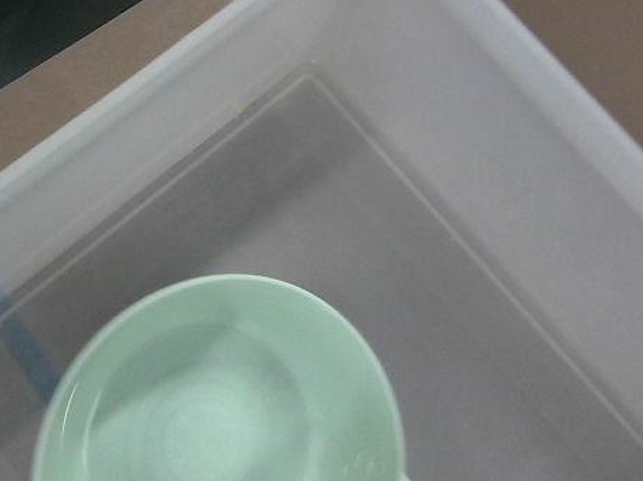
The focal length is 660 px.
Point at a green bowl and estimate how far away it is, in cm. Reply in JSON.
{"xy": [229, 376], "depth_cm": 26.2}
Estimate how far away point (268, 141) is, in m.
0.292
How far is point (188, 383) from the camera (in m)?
0.259
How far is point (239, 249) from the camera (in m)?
0.278
